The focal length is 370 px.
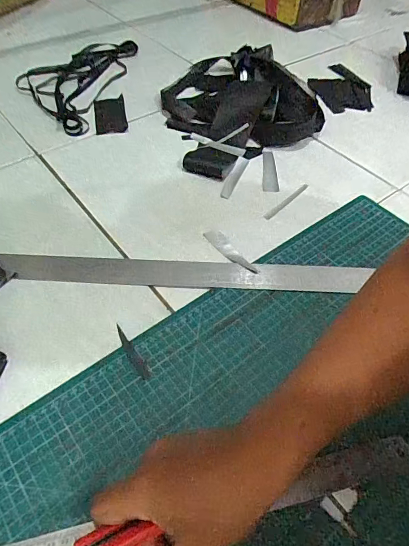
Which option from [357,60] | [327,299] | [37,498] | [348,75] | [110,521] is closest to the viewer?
[110,521]

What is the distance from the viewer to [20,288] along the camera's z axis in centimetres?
42.6

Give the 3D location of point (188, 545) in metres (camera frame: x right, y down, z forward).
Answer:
(-0.010, 0.173, 0.236)

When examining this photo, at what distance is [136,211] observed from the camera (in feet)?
1.683

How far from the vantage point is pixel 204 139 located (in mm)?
613

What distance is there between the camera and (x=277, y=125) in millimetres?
626

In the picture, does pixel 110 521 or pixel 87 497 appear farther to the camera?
pixel 87 497

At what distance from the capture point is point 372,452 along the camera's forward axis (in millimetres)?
325

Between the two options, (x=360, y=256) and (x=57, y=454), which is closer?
(x=57, y=454)

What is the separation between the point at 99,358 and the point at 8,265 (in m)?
0.168

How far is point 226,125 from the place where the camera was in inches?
25.56

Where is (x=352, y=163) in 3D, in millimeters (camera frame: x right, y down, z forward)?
(245, -182, 615)

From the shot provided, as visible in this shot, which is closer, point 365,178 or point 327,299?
point 327,299

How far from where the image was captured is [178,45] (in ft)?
3.550

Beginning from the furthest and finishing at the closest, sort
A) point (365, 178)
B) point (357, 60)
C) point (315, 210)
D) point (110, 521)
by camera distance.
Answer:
1. point (357, 60)
2. point (365, 178)
3. point (315, 210)
4. point (110, 521)

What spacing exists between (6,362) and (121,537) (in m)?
0.211

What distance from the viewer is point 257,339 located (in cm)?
40.2

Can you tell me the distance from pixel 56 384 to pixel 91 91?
56.2cm

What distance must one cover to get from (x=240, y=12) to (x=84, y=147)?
67.2 centimetres

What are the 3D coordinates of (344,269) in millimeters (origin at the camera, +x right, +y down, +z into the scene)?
(172, -4, 457)

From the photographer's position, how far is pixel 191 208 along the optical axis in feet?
1.705

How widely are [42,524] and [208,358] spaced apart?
0.638ft

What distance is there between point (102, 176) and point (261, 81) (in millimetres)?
342
